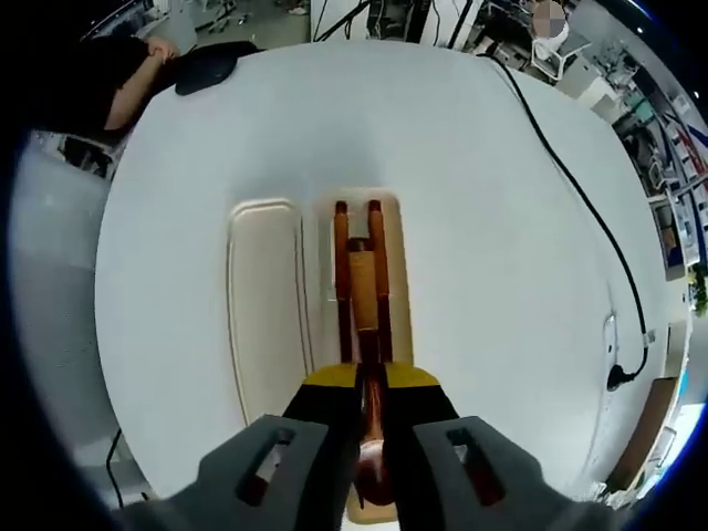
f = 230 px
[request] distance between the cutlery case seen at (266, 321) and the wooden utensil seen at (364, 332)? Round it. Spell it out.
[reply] seven centimetres
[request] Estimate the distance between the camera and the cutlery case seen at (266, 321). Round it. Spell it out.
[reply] thirteen centimetres
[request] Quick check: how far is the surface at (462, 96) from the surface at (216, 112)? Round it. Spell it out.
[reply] twenty-eight centimetres
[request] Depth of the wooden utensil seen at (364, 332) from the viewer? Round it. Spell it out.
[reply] twelve centimetres
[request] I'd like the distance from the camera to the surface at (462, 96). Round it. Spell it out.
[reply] twenty-one centimetres
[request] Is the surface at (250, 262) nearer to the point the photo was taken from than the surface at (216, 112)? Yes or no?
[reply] yes
